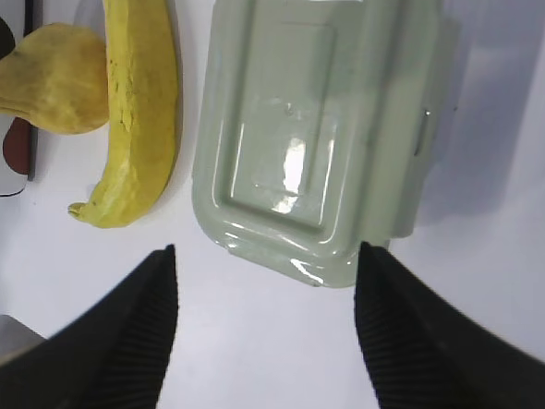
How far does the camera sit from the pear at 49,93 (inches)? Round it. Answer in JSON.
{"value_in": 11}

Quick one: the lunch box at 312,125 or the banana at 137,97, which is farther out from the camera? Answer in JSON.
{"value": "banana"}

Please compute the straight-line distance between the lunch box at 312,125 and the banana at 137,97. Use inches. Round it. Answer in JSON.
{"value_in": 5}

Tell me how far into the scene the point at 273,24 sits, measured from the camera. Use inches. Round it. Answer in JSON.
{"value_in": 7}

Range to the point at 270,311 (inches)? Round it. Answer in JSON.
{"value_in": 11}

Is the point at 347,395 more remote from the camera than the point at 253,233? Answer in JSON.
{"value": true}

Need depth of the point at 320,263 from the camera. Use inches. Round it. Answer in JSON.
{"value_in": 7}

